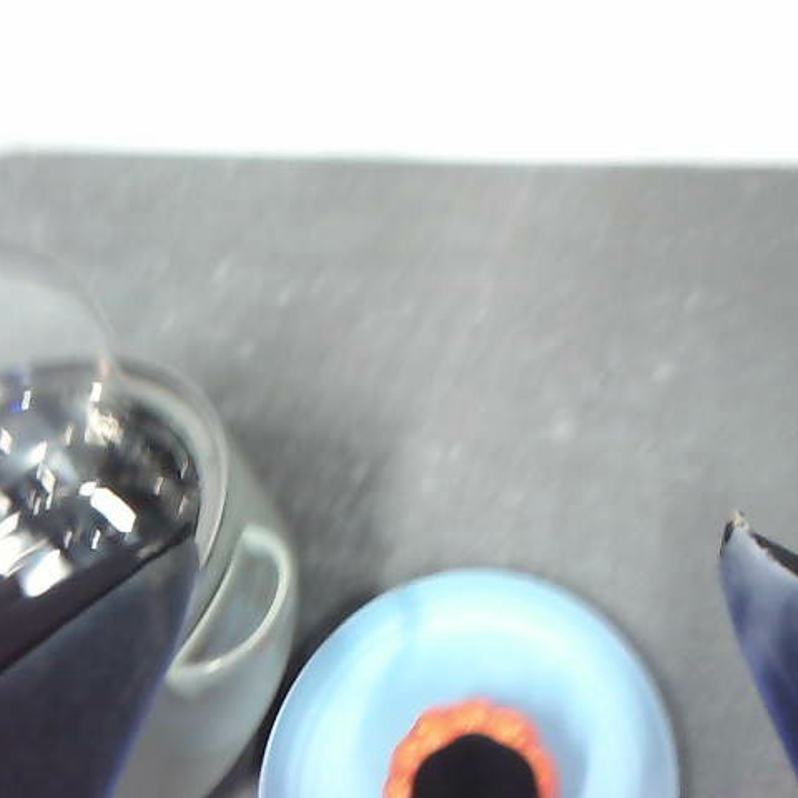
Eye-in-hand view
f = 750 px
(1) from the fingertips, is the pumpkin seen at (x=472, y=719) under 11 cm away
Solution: No
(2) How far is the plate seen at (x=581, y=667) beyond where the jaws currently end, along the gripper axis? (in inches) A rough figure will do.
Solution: 8 in in the pointing direction.
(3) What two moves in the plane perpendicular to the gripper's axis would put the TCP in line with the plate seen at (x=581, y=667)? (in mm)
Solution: Shift 64 mm right and 207 mm down.
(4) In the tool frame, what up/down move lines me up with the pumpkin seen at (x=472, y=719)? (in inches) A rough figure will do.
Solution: Move the gripper 7 in down.
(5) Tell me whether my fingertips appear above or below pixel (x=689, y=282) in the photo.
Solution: In the photo, the fingertips are below pixel (x=689, y=282).
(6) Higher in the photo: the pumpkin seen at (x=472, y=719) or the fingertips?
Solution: In the photo, the fingertips appear higher than the pumpkin seen at (x=472, y=719).
